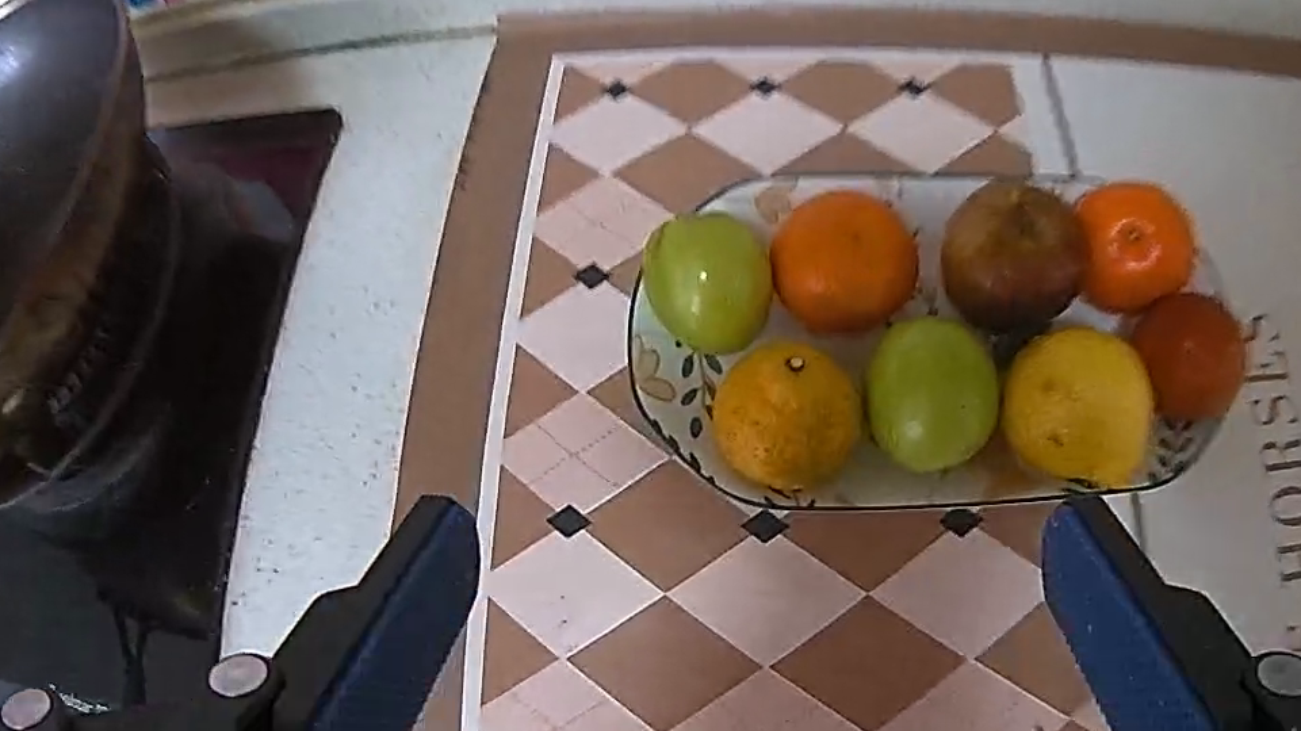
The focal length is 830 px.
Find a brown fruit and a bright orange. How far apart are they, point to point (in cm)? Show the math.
Brown fruit: at (1017, 244), depth ≈ 33.6 cm
Bright orange: at (844, 251), depth ≈ 34.0 cm
Difference in the image plane ≈ 7.3 cm
Depth difference = 34.0 - 33.6 = 0.4 cm
Straight-line distance = sqrt(difference in the image plane^2 + depth difference^2) = sqrt(7.3^2 + 0.4^2) = 7.3 cm
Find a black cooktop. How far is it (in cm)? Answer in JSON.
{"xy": [91, 586], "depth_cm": 31.0}
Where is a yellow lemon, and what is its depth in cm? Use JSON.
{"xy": [1076, 416], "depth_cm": 29.8}
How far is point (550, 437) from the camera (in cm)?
36.2
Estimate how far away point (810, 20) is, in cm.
48.4
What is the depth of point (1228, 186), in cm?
42.4
